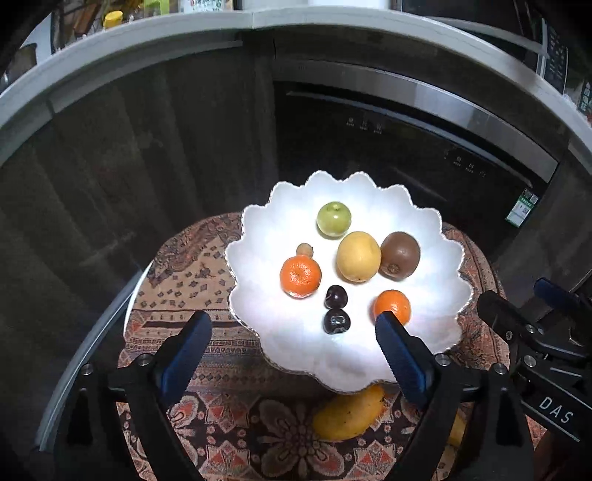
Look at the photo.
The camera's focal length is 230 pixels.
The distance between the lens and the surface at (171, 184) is 0.347 m.
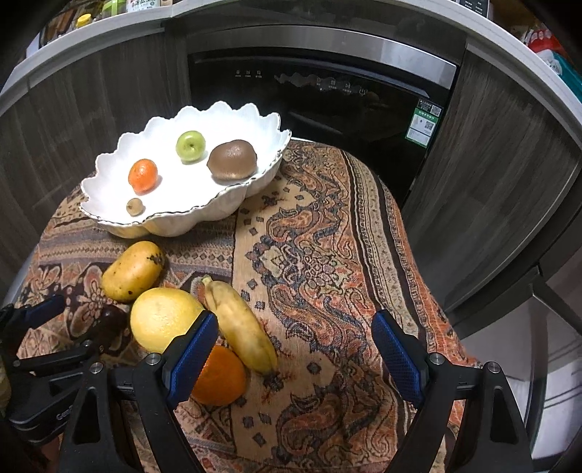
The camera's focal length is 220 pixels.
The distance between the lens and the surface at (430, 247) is 0.484 m.
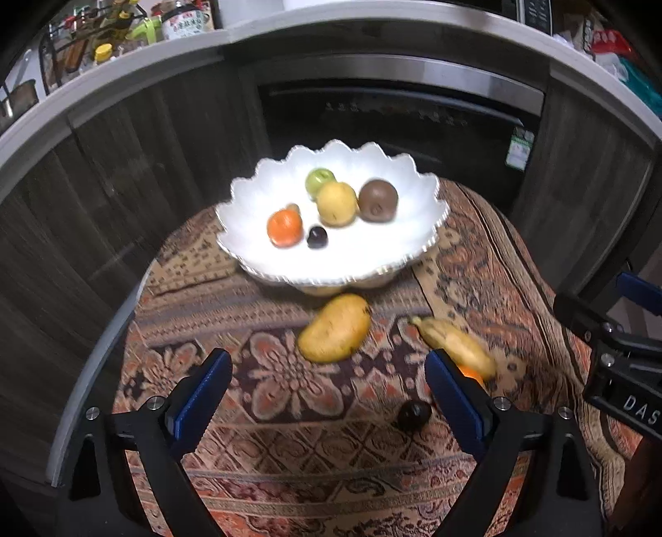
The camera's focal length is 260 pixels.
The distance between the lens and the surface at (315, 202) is 0.377 m.
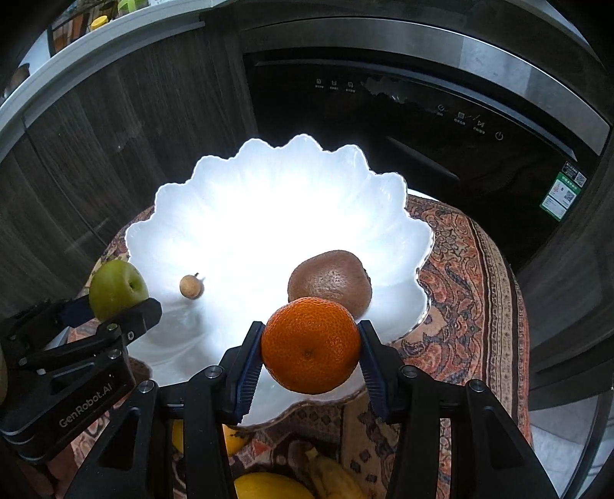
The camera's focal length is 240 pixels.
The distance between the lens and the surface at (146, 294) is 0.140 m.
